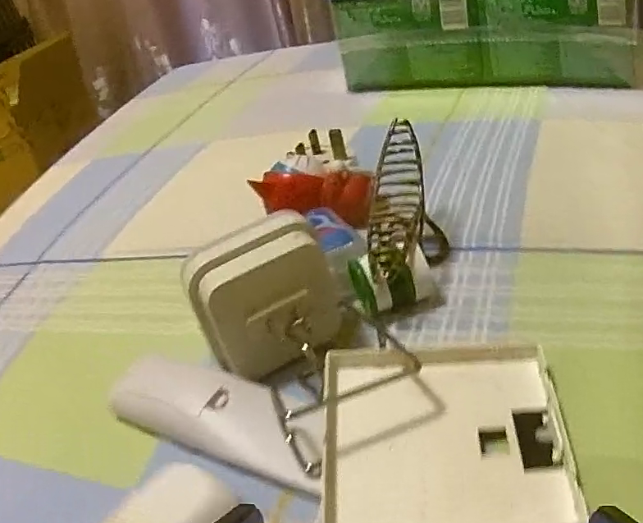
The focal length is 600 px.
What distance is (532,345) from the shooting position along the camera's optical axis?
24.3cm

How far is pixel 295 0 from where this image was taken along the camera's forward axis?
1473 mm

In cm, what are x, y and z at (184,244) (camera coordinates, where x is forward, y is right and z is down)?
(41.4, -9.4, -1.3)

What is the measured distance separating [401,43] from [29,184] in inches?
37.48

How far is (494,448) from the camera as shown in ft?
0.684

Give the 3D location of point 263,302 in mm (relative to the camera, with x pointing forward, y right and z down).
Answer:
(261, -25, 17)

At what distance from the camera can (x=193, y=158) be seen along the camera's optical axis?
53.6 centimetres

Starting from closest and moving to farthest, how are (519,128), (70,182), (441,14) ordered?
1. (519,128)
2. (441,14)
3. (70,182)

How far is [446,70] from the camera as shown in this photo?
0.524m

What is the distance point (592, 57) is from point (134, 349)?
41.6 centimetres

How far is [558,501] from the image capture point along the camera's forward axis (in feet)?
0.609

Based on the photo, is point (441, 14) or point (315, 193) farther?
point (441, 14)

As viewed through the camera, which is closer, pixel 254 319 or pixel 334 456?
pixel 334 456

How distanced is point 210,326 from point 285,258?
4.5 centimetres

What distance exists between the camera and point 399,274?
0.936 ft

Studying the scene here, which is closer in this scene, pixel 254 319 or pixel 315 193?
pixel 254 319

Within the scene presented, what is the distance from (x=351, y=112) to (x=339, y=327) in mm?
303

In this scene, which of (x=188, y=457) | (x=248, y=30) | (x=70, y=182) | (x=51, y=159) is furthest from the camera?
(x=248, y=30)

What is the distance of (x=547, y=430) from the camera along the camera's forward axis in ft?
0.691

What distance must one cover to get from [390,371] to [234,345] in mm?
68

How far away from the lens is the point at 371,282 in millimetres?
285

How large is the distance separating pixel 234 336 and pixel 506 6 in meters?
0.372

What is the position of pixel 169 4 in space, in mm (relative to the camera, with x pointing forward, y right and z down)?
(1637, -456, -747)
